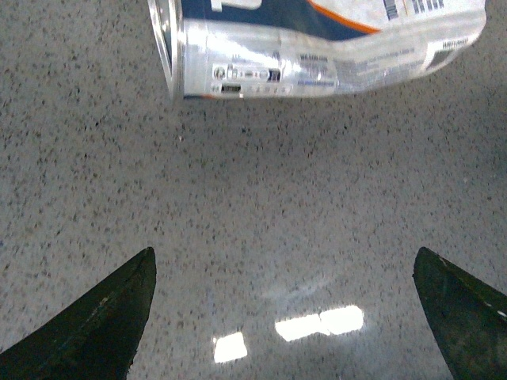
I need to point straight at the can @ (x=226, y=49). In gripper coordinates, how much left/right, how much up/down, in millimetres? Aligning the claw with the can @ (x=226, y=49) in the tool frame takes 22 millimetres to the left and 54 millimetres up.
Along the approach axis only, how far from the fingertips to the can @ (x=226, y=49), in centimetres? Ignoring sideways offset, the can @ (x=226, y=49) is ahead of the fingertips along the gripper's axis by 9 centimetres.
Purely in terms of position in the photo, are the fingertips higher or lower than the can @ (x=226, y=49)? In the photo, the fingertips appear lower than the can @ (x=226, y=49).
